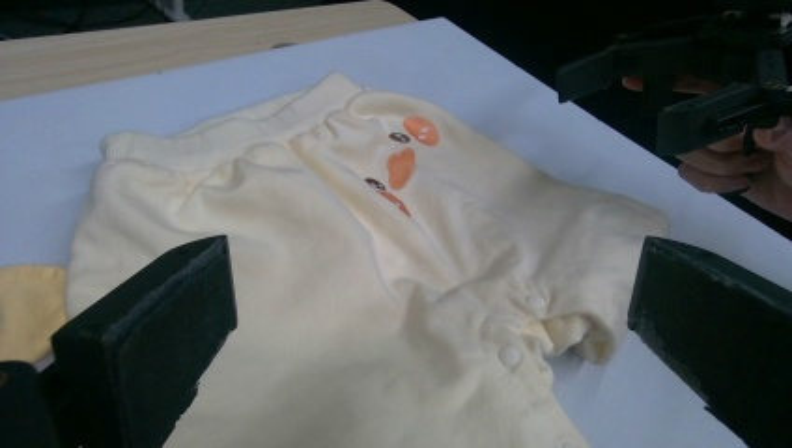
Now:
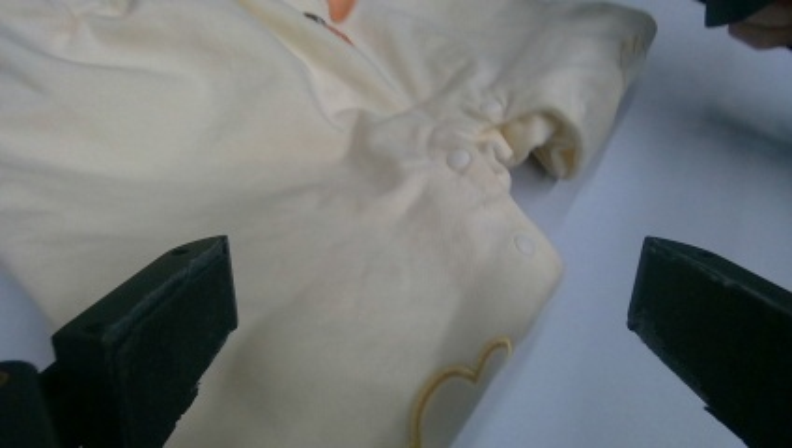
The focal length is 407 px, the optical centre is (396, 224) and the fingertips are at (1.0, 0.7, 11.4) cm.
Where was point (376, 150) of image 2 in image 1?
[434, 333]
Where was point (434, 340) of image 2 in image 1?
out of view
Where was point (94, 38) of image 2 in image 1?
[203, 204]
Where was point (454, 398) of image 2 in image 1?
out of view
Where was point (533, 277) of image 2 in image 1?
out of view
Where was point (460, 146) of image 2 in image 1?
[511, 342]
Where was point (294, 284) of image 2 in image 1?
out of view
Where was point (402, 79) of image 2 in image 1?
[451, 251]
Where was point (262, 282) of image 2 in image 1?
out of view
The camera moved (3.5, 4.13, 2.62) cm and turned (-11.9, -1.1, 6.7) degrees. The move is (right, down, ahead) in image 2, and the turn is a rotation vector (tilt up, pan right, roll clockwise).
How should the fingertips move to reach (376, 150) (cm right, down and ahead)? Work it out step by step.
Same point in image 1: (434, 333)
Lens distortion: small
Corrected for the turn = (434, 333) rotated by (11.9, 1.1, -6.7) degrees = (448, 241)
Parallax in y = 241 - 150 = 91 px
Pixels from centre = 241 - 224 = 17 px
Depth = (focal length × move down - pixels from centre × move ahead) / parallax = (407 × 4.13 - 17 × 2.62) / 91 = (1680.91 - 44.54) / 91 = 1636.37 / 91 = 18.0 cm
Right of the camera = (x - centre x) × depth / focal length = (376 - 396) × 18.0 / 407 = -0.9 cm
Down from the camera = (y - centre y) × depth / focal length = (150 - 224) × 18.0 / 407 = -3.3 cm
From the fingertips = (right, down, depth) - fingertips = (-0.9, -3.3, 18.0) - (1.0, 0.7, 11.4) = (-1.9, -4.0, 6.6) cm
Would the fingertips close on that exact spot? no
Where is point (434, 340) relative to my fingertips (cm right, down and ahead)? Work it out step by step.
Same point in image 1: out of view, so can't triangulate
Depth by eye ≈ 13.3 cm
Right of the camera = (x - centre x) × depth / focal length = (434 - 396) × 13.3 / 407 = 1.2 cm
Down from the camera = (y - centre y) × depth / focal length = (340 - 224) × 13.3 / 407 = 3.8 cm
From the fingertips = (right, down, depth) - fingertips = (1.2, 3.8, 13.3) - (1.0, 0.7, 11.4) = (0.2, 3.1, 1.9) cm
Would the fingertips close on that exact spot? no
